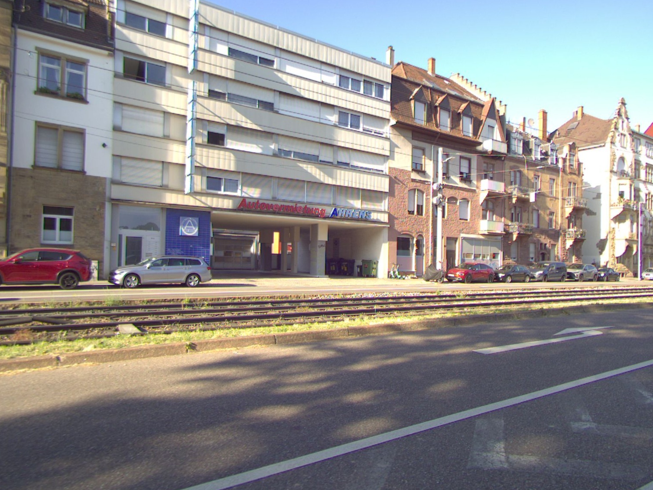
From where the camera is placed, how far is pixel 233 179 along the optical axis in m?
27.1

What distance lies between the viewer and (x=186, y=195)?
24993 mm

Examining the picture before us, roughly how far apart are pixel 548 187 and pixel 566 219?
4058 millimetres

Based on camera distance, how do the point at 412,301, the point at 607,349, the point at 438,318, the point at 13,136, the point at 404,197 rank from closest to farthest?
the point at 607,349
the point at 438,318
the point at 412,301
the point at 13,136
the point at 404,197

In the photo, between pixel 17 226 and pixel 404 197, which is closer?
pixel 17 226

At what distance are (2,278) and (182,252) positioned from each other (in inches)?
371

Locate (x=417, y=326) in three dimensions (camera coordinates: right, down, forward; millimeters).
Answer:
(1784, 1537, 8355)

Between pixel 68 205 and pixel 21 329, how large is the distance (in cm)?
2253

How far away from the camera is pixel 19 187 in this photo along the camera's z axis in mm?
20596

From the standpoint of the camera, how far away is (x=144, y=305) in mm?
12050

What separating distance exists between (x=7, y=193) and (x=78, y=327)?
16.2 metres

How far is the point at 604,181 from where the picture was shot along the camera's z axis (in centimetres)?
5301

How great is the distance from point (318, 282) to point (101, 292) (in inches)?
513

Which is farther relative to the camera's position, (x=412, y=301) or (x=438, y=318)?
(x=412, y=301)

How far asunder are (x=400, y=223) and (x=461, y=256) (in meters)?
7.89

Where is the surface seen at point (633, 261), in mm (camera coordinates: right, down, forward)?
(41018, 2128, 57671)

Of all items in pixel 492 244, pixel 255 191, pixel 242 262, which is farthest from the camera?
pixel 242 262

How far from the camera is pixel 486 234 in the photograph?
40.6 meters

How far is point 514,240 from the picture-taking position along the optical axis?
1703 inches

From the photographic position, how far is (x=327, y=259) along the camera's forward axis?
38063 millimetres

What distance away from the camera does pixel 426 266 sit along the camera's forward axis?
31313 millimetres

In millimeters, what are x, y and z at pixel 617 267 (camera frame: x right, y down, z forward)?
(36762, 2724, 54497)

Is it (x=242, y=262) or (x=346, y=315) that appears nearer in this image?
(x=346, y=315)
